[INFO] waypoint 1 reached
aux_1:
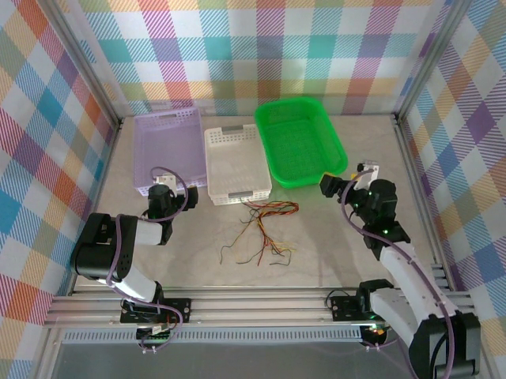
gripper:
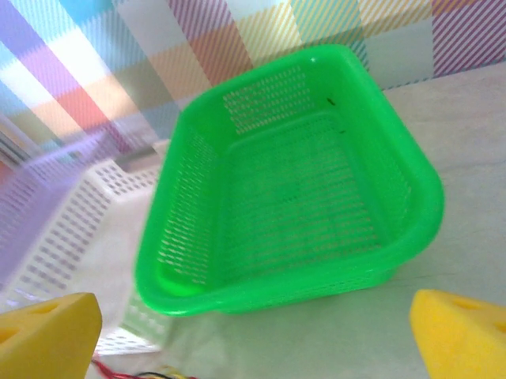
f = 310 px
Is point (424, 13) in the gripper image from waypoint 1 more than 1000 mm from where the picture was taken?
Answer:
no
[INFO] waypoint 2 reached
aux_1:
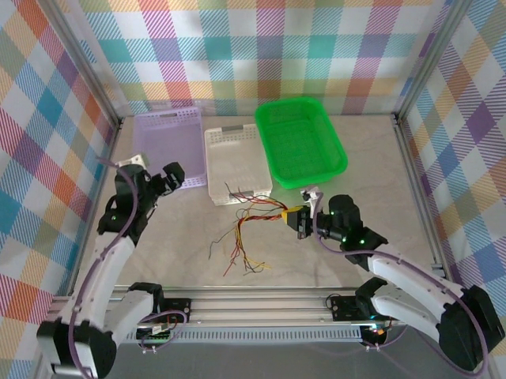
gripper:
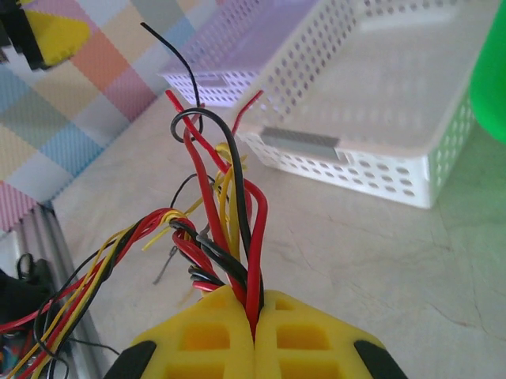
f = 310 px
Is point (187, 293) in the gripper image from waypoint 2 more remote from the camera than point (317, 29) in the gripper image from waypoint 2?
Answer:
no
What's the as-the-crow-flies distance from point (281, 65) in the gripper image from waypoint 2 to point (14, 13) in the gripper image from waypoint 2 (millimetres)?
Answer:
approximately 283 mm
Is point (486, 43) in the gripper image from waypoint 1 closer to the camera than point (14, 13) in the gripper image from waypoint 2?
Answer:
no
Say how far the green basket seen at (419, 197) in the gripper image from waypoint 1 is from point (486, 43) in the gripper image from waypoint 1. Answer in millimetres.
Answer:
approximately 362 mm
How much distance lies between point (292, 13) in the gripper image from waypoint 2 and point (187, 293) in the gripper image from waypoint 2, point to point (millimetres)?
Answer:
approximately 548 mm
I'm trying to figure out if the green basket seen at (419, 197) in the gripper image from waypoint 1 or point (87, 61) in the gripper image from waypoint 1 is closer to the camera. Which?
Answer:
the green basket seen at (419, 197) in the gripper image from waypoint 1
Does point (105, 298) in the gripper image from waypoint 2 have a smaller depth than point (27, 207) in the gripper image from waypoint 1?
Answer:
yes
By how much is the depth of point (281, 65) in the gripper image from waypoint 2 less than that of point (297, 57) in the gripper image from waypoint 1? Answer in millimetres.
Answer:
93 mm
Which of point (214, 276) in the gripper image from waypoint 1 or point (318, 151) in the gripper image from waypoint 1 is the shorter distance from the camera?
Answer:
point (214, 276) in the gripper image from waypoint 1
